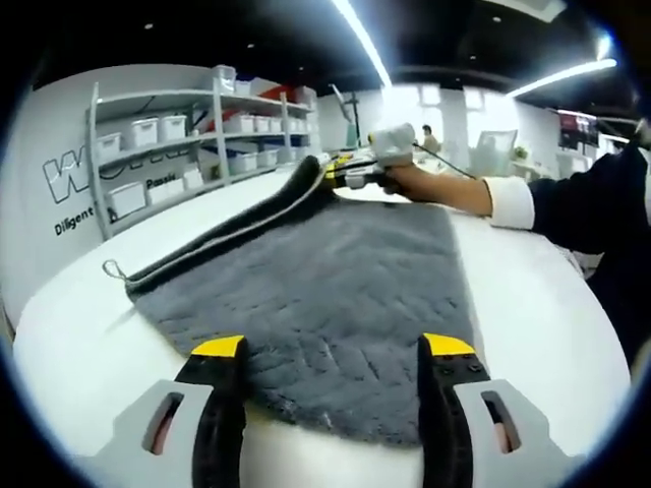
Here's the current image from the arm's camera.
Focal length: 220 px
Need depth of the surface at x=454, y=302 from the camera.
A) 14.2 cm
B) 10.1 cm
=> A
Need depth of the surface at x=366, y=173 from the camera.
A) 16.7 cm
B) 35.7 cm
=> B
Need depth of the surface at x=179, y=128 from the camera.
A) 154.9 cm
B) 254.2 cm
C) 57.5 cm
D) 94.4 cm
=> A
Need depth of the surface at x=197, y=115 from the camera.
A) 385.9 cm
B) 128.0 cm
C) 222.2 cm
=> C
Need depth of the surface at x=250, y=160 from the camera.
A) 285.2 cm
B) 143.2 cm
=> A
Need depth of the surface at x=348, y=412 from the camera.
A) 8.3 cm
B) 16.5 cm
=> A
